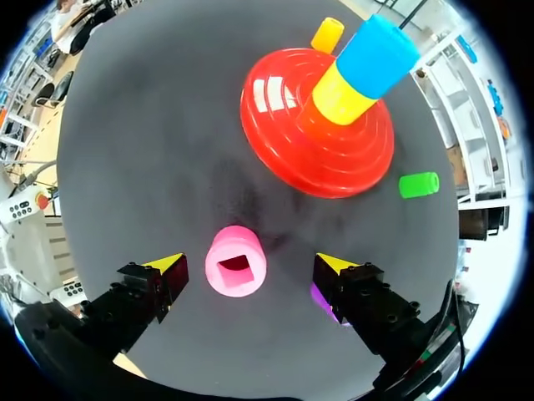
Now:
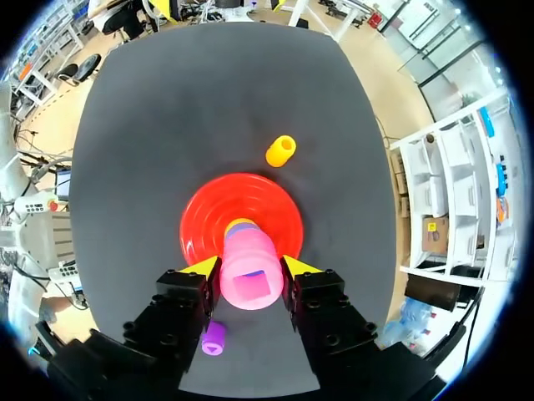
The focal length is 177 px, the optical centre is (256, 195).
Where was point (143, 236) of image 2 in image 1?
[174, 149]
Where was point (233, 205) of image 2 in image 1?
[308, 69]
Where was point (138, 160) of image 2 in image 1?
[157, 69]
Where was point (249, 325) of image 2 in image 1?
[366, 256]
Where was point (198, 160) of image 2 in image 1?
[241, 50]
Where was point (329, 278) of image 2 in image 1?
on the gripper
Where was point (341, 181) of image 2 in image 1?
hidden
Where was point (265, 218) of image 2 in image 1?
hidden
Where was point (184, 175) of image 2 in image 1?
[227, 63]
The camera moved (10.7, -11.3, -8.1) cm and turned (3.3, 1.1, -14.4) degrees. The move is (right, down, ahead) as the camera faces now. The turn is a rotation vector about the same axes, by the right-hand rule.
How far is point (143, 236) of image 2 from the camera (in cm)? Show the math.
Match in image 1: (174, 149)
Lens distortion: too large to triangulate
Estimated depth ≈ 22.5 cm
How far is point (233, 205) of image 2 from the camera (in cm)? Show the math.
Match in image 1: (308, 69)
Lens distortion: too large to triangulate
Estimated depth ≈ 22.6 cm
